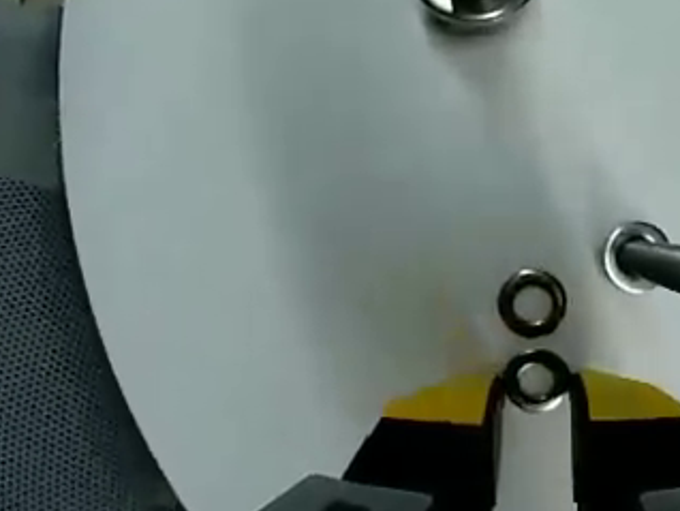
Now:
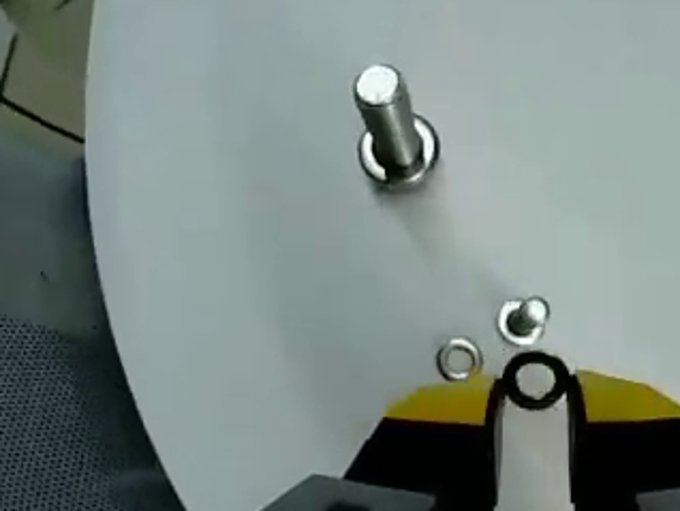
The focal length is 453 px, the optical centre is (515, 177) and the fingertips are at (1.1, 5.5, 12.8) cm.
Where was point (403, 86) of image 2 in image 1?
out of view
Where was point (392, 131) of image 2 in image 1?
out of view
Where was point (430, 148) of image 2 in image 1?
out of view
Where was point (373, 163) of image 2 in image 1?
out of view
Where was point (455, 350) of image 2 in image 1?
[529, 285]
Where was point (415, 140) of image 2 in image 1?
out of view
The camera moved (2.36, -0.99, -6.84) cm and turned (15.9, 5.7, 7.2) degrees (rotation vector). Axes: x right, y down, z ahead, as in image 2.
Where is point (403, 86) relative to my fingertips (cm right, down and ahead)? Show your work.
Match in image 1: out of view, so can't triangulate
Estimated depth ~ 15.5 cm
Right of the camera ~ -4.0 cm
Down from the camera ~ -3.2 cm
Offset = (right, down, depth) - fingertips = (-4.0, -3.2, 15.5) - (1.1, 5.5, 12.8) = (-5.1, -8.7, 2.7) cm
Would the fingertips close on that exact spot? no
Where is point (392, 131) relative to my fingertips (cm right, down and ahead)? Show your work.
Match in image 1: out of view, so can't triangulate
Estimated depth ~ 16.9 cm
Right of the camera = (x - centre x) * depth / focal length = (392 - 515) * 16.9 / 453 = -4.6 cm
Down from the camera = (y - centre y) * depth / focal length = (131 - 177) * 16.9 / 453 = -1.7 cm
Offset = (right, down, depth) - fingertips = (-4.6, -1.7, 16.9) - (1.1, 5.5, 12.8) = (-5.7, -7.2, 4.1) cm
Would the fingertips close on that exact spot? no
